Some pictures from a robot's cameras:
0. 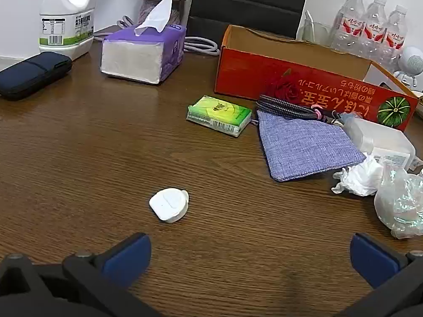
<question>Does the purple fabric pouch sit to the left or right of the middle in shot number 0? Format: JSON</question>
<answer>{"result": "right"}</answer>
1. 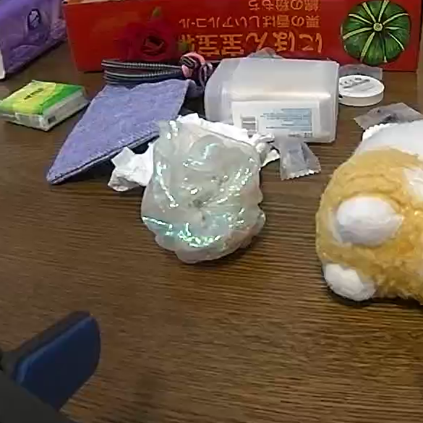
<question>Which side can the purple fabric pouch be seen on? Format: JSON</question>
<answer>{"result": "left"}</answer>
